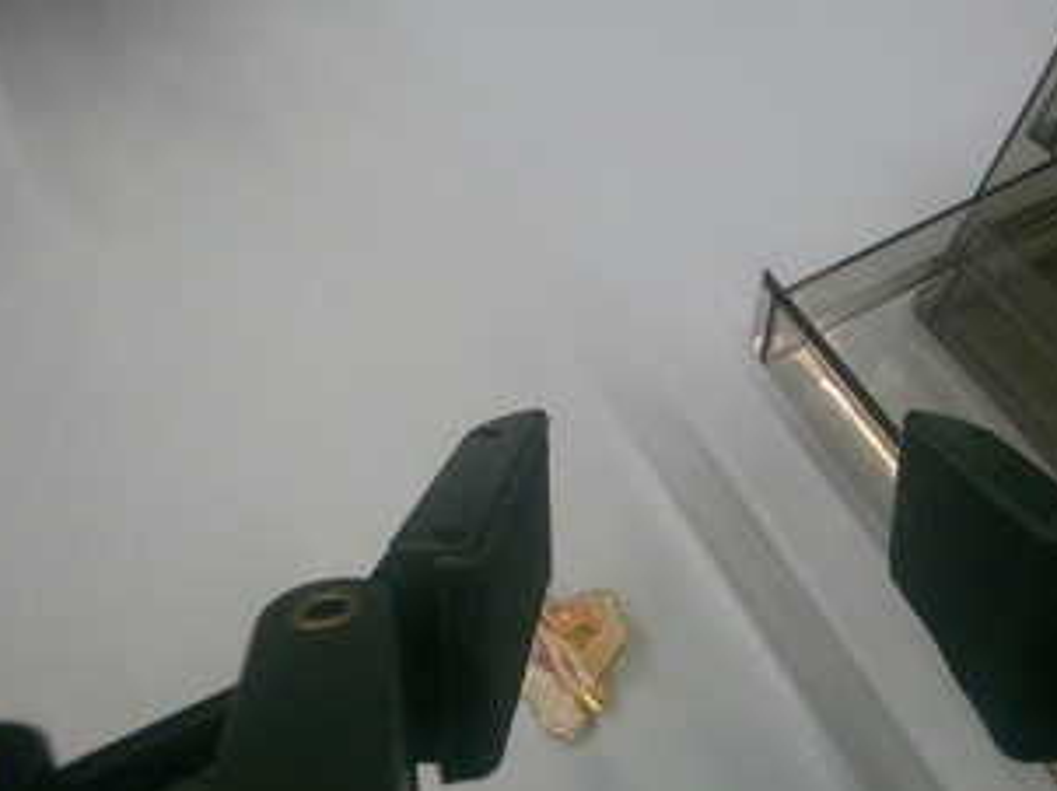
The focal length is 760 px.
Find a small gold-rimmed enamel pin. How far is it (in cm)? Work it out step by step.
Pixel: (579, 642)
Opposite edges: (550, 729), (595, 593)
Apparent size = √((595 - 550)² + (729 - 593)²) = 143 px
Physical size ≈ 3.2 cm
Distance = focal length × physical size / apparent size = 760 × 3.2 / 143 = 17.0 cm
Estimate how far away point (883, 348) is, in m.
0.238
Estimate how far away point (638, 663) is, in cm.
18.3
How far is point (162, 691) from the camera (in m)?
0.172
